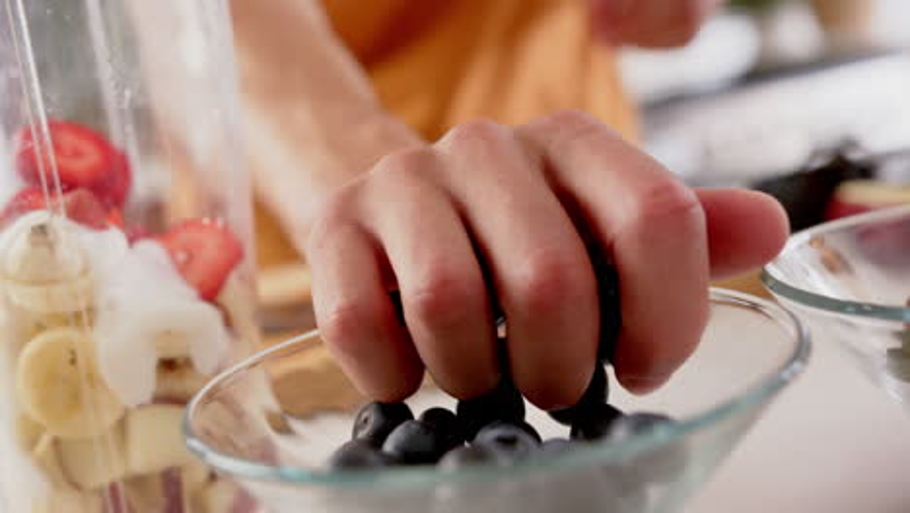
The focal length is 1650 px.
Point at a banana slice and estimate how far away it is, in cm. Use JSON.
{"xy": [65, 385], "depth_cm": 40.1}
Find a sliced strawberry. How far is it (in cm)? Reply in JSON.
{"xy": [76, 162], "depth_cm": 42.2}
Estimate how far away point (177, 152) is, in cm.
46.2
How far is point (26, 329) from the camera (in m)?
0.41
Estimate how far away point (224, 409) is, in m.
0.36
